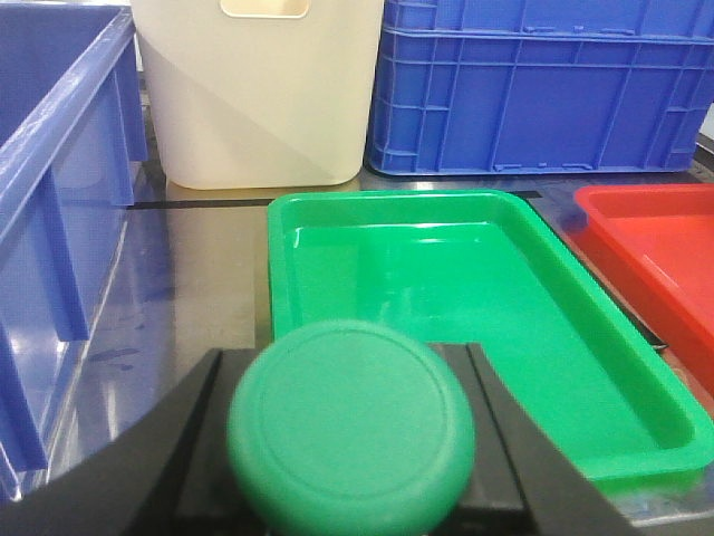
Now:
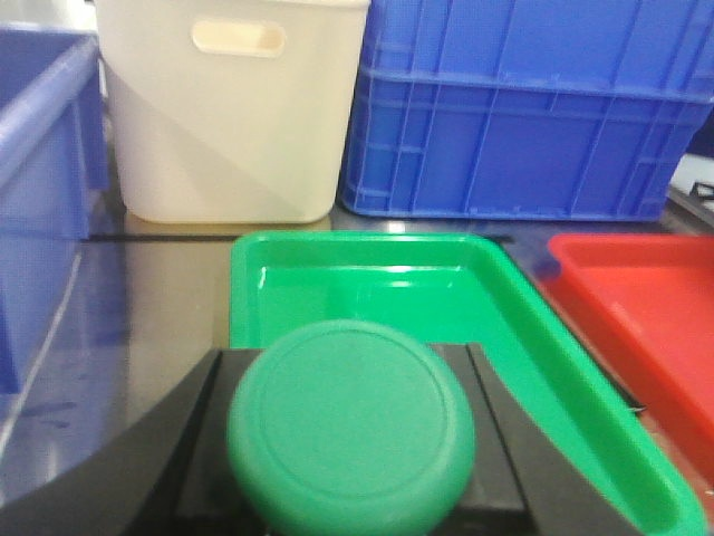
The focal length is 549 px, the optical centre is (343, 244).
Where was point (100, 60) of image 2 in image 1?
[135, 33]
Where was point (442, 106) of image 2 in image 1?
[466, 61]
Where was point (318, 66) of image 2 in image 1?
[343, 28]
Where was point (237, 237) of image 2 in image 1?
[271, 200]
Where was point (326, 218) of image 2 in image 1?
[355, 179]
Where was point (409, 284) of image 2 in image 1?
[438, 240]
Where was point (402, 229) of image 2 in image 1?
[429, 188]
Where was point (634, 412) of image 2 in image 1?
[656, 350]
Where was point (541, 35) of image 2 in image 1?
out of view
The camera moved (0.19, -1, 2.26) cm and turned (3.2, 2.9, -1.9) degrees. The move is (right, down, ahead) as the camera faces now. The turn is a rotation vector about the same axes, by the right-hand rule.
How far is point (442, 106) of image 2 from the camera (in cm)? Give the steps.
Same point in image 1: (466, 61)
Lens distortion: small
With the camera's turn undone = (466, 61) rotated by (-3.2, -2.9, 1.9) degrees = (441, 100)
Disparity in y = 100 - 106 = -6 px, too small to triangulate
Estimated depth ≈ 57.7 cm
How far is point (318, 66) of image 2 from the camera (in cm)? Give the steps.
Same point in image 1: (343, 28)
Lens distortion: small
With the camera's turn undone = (343, 28) rotated by (-3.2, -2.9, 1.9) degrees = (322, 62)
Disparity in x = 322 - 318 = 4 px, too small to triangulate
Estimated depth ≈ 50.0 cm
